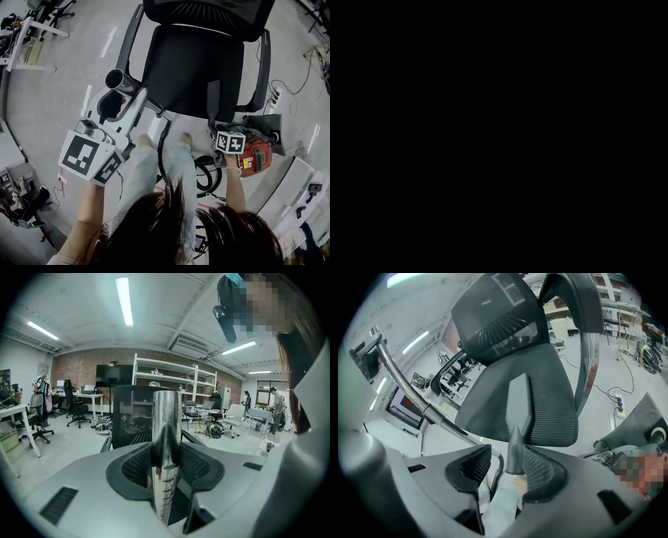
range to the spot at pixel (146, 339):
2.5 m
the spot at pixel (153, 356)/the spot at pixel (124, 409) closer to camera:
the spot at pixel (124, 409)
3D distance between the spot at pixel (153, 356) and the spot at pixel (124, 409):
3.1 m
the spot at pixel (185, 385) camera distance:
3.3 m
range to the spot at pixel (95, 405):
2.5 m
